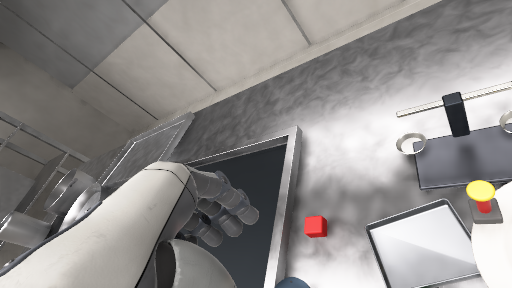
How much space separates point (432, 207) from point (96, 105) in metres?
5.414

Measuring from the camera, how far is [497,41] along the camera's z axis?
2.041ft

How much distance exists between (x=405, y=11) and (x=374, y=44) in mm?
1902

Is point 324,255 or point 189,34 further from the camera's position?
point 189,34

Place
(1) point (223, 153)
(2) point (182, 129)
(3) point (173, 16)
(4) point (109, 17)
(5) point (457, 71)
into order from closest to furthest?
(5) point (457, 71)
(1) point (223, 153)
(2) point (182, 129)
(3) point (173, 16)
(4) point (109, 17)

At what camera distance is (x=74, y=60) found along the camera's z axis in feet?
13.143

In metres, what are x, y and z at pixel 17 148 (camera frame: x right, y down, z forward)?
(-2.981, 0.056, 3.308)

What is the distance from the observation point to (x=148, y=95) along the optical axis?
4.255m

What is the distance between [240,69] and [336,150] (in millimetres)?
2919

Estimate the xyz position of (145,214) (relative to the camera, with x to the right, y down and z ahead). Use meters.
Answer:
(-0.039, 0.025, 0.093)

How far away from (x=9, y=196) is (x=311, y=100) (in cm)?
375.3

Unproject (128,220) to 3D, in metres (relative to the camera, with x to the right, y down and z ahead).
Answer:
(-0.042, 0.025, 0.087)

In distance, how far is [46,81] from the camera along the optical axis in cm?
438.8

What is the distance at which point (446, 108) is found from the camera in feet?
1.523

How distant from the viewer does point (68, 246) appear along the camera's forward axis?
0.072 metres

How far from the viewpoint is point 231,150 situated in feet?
3.242

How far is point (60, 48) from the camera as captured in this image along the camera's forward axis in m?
3.709

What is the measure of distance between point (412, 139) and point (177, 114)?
4134 mm

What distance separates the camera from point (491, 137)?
0.506 metres

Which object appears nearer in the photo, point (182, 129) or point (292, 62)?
point (182, 129)

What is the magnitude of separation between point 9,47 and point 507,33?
5.692 metres

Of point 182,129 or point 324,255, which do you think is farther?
point 182,129

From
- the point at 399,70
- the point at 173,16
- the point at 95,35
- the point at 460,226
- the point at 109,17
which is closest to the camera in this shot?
the point at 460,226
